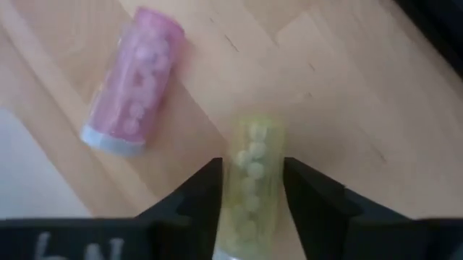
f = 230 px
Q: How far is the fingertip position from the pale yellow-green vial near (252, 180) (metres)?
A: About 0.012 m
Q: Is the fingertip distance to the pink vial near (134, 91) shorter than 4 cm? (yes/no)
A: No
